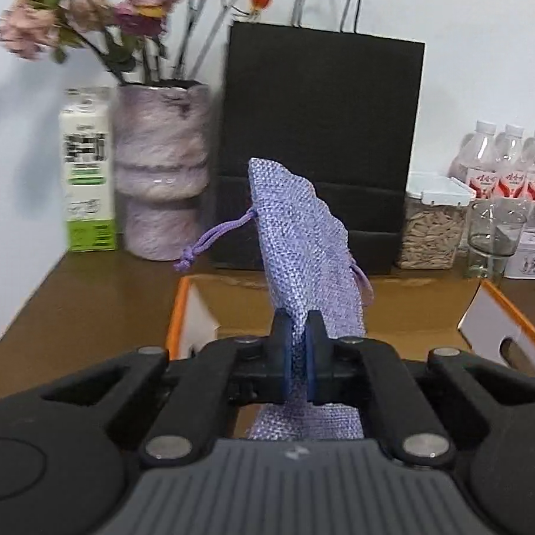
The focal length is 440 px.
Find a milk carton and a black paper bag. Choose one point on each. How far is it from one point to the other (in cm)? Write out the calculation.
Milk carton: at (88, 176), depth: about 56.5 cm
Black paper bag: at (320, 147), depth: about 56.7 cm
Offset across the image: about 32.5 cm
Depth offset = 56.7 - 56.5 = 0.2 cm
Total distance = sqrt(offset across the image^2 + depth offset^2) = sqrt(32.5^2 + 0.2^2) = 32.5 cm
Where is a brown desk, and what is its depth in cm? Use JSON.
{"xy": [79, 306], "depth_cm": 46.7}
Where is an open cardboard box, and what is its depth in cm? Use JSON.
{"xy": [415, 312], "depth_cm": 47.1}
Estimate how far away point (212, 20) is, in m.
0.594
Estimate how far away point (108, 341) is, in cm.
41.5
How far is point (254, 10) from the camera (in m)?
0.406
